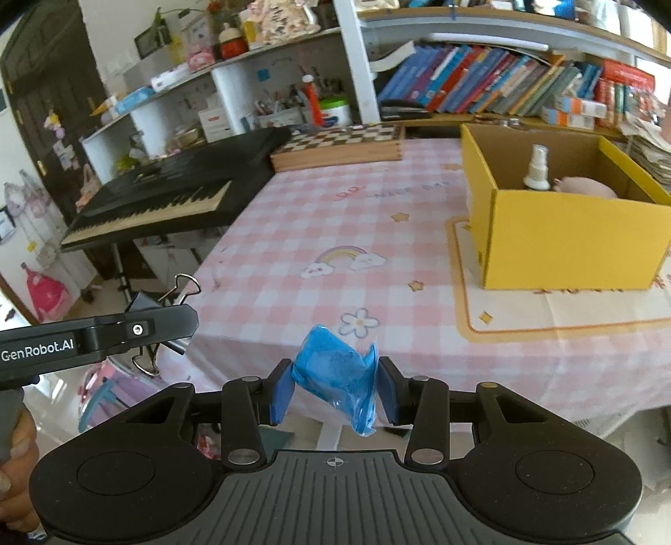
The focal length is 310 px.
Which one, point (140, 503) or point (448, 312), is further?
point (448, 312)

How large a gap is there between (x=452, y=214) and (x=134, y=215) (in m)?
0.785

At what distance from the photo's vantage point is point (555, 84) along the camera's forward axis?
522mm

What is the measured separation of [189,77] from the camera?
2.332 feet

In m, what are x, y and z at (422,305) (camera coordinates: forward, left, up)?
(0.311, -0.086, -0.016)

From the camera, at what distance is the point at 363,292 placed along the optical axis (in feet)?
1.121

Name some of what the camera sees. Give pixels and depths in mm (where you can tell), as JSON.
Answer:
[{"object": "blue packet", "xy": [336, 373], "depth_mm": 129}, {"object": "dark door", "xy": [38, 109]}, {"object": "bench", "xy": [294, 235], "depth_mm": 457}, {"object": "black keyboard", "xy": [159, 197], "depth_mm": 730}]

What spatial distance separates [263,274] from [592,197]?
386 mm

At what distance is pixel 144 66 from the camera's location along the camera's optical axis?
0.810 metres

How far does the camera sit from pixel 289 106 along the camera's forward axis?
2.738ft

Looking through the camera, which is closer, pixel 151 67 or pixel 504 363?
pixel 504 363

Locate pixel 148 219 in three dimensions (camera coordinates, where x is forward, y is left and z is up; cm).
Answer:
(66.6, 47.1, 17.6)

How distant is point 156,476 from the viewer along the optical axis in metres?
0.044

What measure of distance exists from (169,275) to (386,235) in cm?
128.3

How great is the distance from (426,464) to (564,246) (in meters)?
0.286

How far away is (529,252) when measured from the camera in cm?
25.8

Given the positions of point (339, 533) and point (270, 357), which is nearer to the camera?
point (339, 533)

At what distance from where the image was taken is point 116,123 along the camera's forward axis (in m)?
0.954
